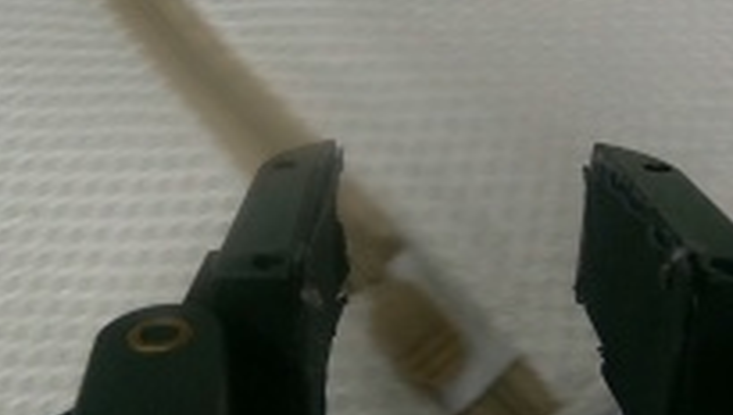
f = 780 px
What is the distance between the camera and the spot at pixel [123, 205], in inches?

roughly 5.9 inches

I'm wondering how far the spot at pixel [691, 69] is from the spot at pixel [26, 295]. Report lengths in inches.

roughly 5.2 inches

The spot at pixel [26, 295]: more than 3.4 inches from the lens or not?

yes

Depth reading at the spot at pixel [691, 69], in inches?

roughly 5.9 inches

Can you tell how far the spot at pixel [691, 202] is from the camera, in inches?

roughly 3.3 inches

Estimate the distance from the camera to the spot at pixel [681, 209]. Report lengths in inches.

roughly 3.2 inches

